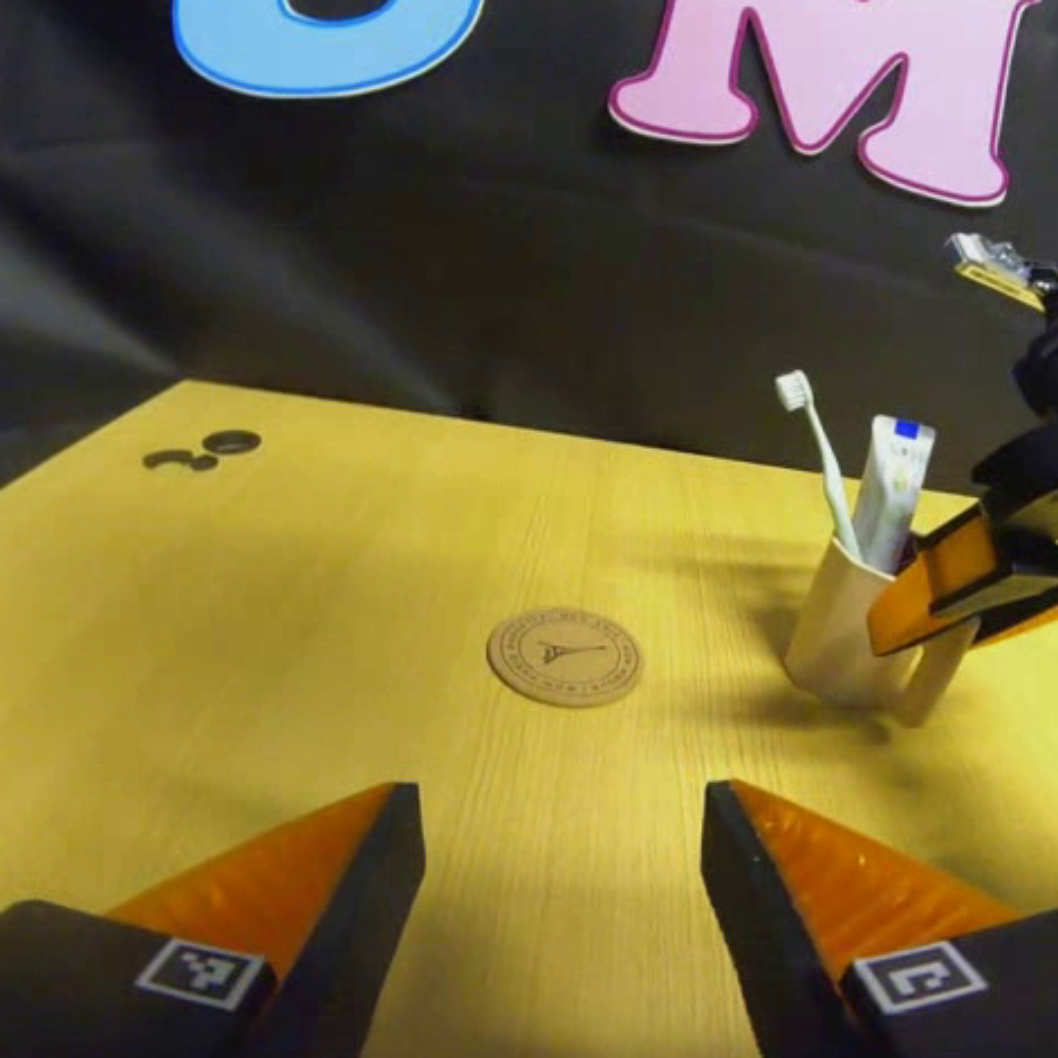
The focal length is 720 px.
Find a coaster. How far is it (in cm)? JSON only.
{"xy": [565, 657], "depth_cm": 39.2}
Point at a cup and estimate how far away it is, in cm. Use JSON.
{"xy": [839, 651], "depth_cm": 37.5}
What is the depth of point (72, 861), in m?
0.20
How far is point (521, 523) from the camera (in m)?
0.54
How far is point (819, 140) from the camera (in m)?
0.51
